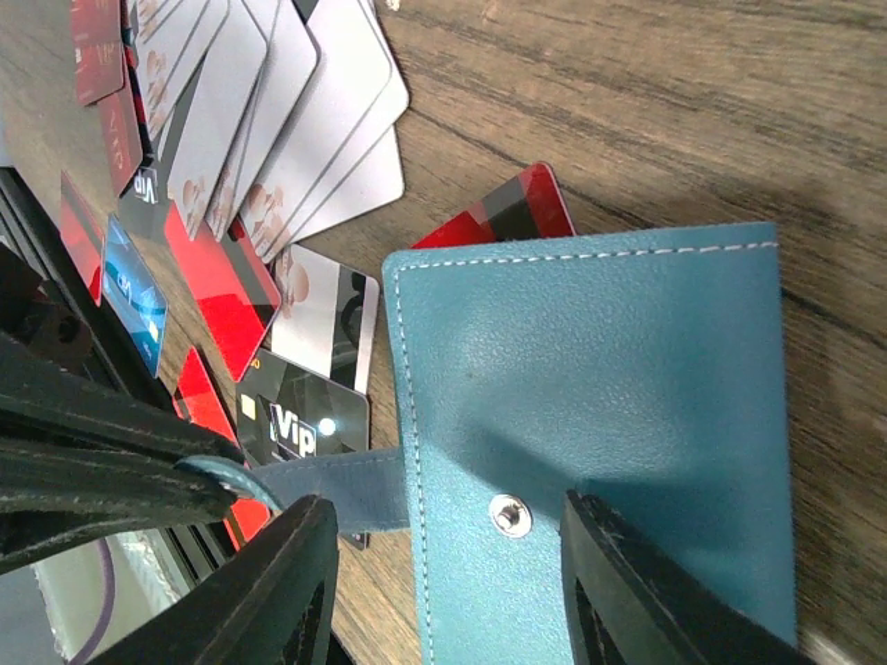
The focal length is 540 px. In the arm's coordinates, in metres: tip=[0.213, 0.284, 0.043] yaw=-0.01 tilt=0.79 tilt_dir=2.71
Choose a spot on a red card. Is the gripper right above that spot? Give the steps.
Red card: pixel (198, 405)
Spot straight below the gripper: (492, 504)
Error right in the image ≈ -0.191 m
Error up in the image ≈ -0.023 m, after correcting for the viewing angle (in raw pixels, the point is above the landing spot)
Image right, in the arm's axes = (cos(yaw), sin(yaw)) = (cos(-0.01), sin(-0.01)) = (1.000, -0.010)
Image up, in the arm's axes = (-sin(yaw), cos(yaw)) = (0.010, 1.000)
Move = error right × image right + error up × image up = -0.191 × (1.000, -0.010) + (-0.023) × (0.010, 1.000) = (-0.191, -0.021) m
Goal = tip + move = (0.213, 0.284) + (-0.191, -0.021) = (0.022, 0.263) m
Distance to move = √((-0.191)² + (-0.021)²) = 0.192 m
Lined up (within 0.02 m)? 0.192 ≥ 0.02, so no
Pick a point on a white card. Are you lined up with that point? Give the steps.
White card: pixel (236, 56)
Spot straight below the gripper: (492, 504)
Error right in the image ≈ -0.120 m
Error up in the image ≈ 0.113 m
Image right, in the arm's axes = (cos(yaw), sin(yaw)) = (cos(-0.01), sin(-0.01)) = (1.000, -0.010)
Image up, in the arm's axes = (-sin(yaw), cos(yaw)) = (0.010, 1.000)
Move = error right × image right + error up × image up = -0.120 × (1.000, -0.010) + 0.113 × (0.010, 1.000) = (-0.119, 0.114) m
Goal = tip + move = (0.213, 0.284) + (-0.119, 0.114) = (0.094, 0.398) m
Distance to move = √((-0.119)² + 0.114²) = 0.165 m
Lined up (within 0.02 m)? 0.165 ≥ 0.02, so no
